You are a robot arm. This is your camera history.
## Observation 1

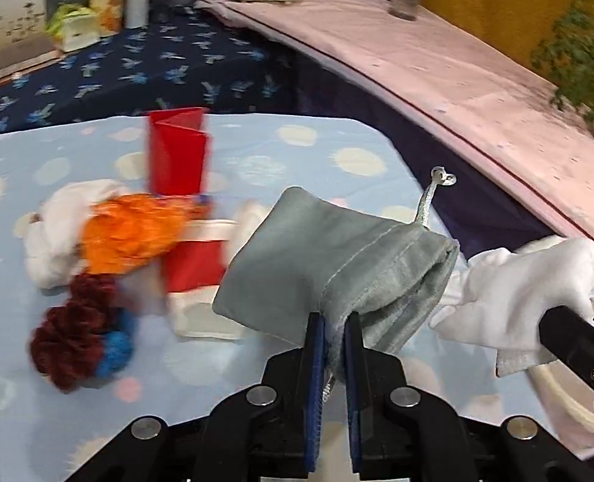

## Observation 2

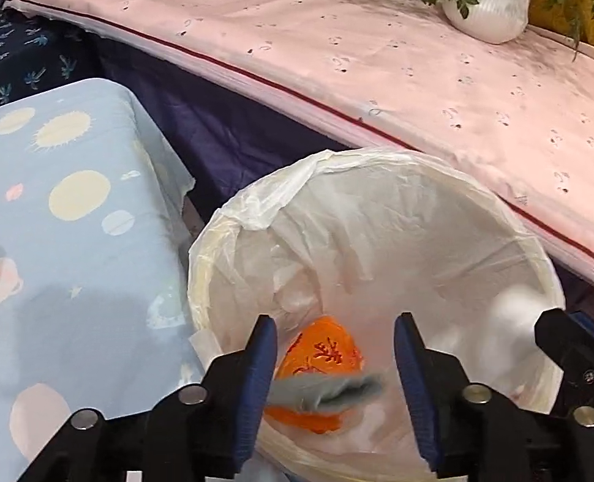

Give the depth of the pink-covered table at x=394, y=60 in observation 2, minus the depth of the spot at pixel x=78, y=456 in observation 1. 213 mm.
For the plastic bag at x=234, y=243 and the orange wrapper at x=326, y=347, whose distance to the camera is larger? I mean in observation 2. The orange wrapper.
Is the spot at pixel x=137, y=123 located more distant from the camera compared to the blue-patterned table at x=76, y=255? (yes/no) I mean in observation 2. Yes.
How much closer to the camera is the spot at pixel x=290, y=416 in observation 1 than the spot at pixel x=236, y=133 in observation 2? 559 mm.
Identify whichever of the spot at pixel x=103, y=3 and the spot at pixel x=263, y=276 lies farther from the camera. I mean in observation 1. The spot at pixel x=103, y=3.
